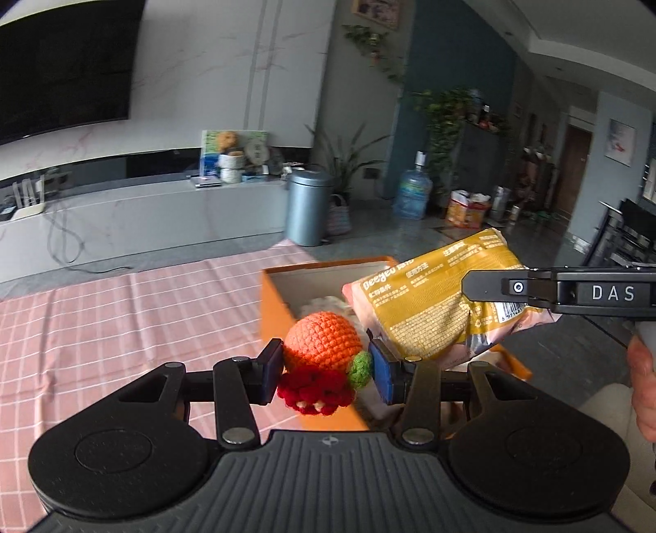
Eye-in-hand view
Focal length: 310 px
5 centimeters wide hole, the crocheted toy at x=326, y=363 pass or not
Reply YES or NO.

YES

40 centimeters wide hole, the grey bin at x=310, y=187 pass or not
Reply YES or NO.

YES

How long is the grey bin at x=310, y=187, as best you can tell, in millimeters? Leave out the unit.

421

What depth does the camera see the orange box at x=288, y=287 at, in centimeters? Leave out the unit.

41.7

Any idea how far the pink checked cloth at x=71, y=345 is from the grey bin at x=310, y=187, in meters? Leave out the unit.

1.371

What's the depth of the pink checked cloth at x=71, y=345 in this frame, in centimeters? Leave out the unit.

32.7

